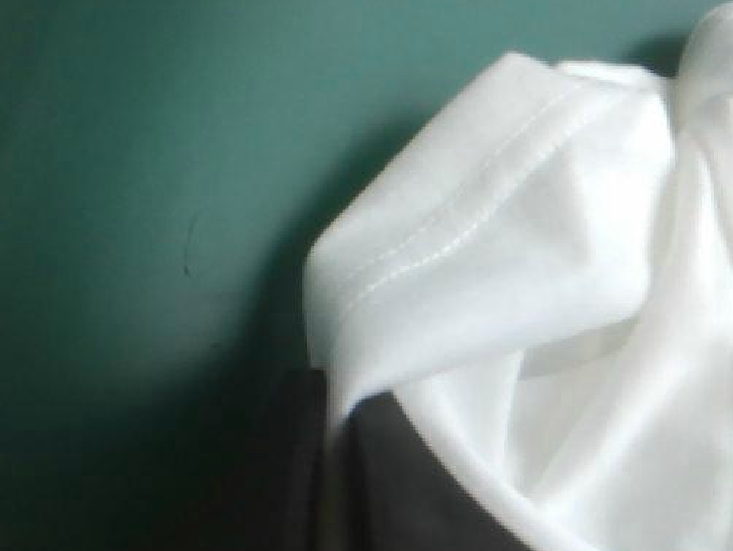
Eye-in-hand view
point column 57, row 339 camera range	0.136 m
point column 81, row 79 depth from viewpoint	0.139 m
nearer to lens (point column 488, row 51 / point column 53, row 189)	Point column 53, row 189
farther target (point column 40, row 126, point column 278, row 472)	Point column 40, row 126
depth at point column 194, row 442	0.144 m
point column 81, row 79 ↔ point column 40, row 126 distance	0.012 m
